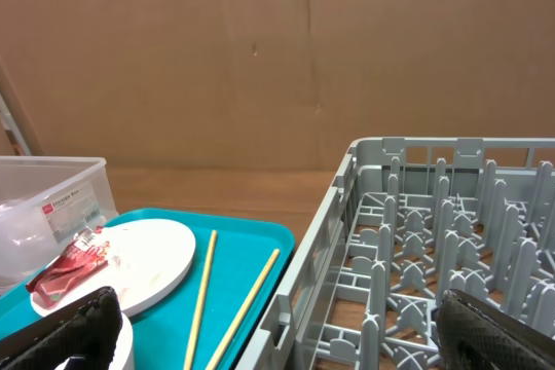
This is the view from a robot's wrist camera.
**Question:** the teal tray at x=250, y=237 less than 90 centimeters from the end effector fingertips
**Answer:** yes

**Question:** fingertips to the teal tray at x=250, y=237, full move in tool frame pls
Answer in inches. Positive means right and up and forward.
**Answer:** (-1.5, -7.2, 12.2)

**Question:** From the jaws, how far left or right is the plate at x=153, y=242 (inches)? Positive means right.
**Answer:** -6.8

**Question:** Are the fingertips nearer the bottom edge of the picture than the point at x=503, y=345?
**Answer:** no

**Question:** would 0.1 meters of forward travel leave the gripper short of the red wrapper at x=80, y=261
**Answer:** yes

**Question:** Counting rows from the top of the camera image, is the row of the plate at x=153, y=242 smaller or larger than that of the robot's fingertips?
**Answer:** smaller

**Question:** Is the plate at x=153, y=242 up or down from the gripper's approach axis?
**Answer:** down

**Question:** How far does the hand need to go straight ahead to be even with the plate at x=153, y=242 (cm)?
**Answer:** 30.9

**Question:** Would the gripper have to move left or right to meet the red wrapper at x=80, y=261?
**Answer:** left

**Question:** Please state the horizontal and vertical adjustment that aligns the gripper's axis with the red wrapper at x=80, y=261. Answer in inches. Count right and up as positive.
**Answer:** (-9.6, -7.2)

